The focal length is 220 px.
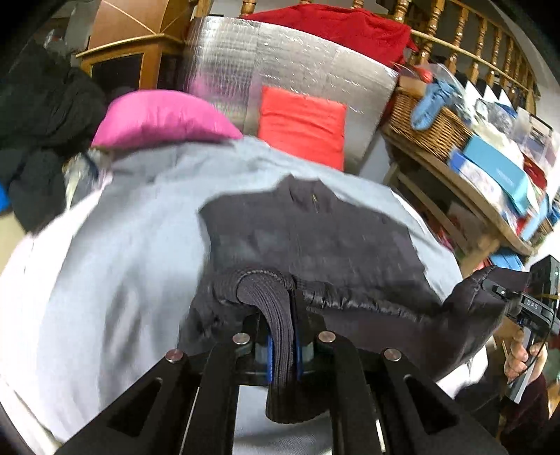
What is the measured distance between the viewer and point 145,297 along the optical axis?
0.261 m

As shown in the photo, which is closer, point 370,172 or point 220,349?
point 220,349

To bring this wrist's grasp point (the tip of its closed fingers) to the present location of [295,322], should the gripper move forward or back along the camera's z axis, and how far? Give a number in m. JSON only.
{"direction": "back", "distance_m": 0.039}

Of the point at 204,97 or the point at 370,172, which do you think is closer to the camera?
the point at 204,97

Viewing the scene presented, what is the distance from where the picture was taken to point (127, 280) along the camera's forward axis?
0.879 feet

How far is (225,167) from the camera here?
1.823 feet

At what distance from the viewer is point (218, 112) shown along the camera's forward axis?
1.706 feet

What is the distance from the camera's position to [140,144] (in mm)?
429

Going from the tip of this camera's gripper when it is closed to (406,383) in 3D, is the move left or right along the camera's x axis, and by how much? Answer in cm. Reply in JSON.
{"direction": "right", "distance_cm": 4.4}

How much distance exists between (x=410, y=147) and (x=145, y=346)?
3.580ft

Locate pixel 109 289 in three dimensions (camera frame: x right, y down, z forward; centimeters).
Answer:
(-25.9, 7.6, 24.6)

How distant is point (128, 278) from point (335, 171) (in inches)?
28.74

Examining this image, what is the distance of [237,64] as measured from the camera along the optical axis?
0.699 m

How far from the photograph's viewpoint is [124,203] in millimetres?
392

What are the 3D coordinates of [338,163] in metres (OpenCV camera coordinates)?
(0.265, -0.341, 0.882)

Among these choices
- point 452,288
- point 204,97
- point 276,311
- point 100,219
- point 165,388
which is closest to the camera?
point 165,388

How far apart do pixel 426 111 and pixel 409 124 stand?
120mm

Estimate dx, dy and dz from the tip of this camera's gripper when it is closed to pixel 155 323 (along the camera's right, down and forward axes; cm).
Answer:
(-16.7, 7.8, 11.0)

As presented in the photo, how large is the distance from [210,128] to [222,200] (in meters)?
0.220

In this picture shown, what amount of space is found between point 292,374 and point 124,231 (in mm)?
406

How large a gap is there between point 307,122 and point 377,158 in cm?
54.4

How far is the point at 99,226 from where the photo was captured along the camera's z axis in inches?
12.94

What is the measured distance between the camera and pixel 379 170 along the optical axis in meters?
1.169

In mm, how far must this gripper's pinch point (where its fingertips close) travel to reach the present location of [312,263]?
219

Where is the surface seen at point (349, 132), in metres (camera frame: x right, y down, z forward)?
(0.362, -0.558, 0.969)

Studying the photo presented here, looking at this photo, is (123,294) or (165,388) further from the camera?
(123,294)

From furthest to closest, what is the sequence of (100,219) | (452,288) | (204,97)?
1. (204,97)
2. (452,288)
3. (100,219)
